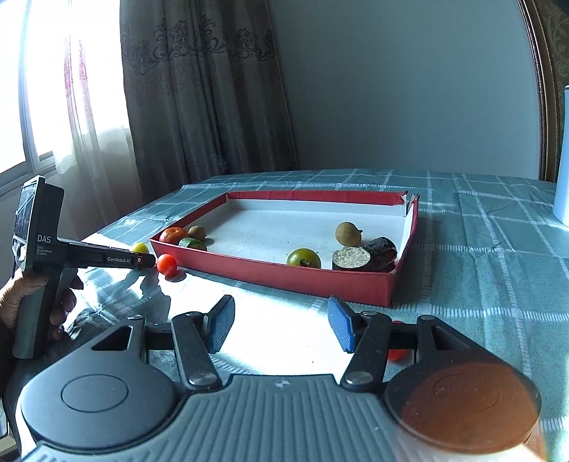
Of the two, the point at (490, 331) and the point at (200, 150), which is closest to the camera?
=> I'd say the point at (490, 331).
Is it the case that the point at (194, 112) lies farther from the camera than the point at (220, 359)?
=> Yep
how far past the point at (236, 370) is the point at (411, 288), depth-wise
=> The point at (411, 288) sits 47 millimetres further back.
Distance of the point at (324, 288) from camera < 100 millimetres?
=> Nope
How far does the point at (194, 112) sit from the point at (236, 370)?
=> Somewhere around 1021 millimetres.
